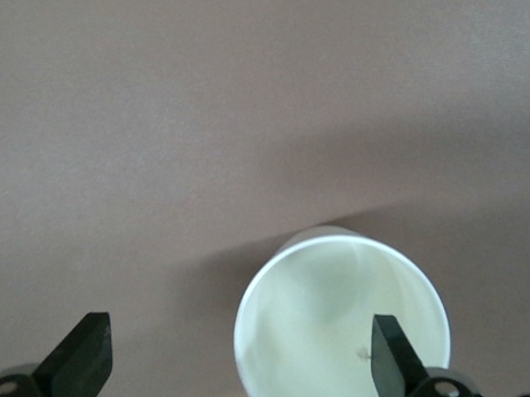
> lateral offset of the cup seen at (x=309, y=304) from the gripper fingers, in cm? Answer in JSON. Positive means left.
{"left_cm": -3.1}
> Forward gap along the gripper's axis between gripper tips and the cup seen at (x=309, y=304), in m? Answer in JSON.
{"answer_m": 0.062}
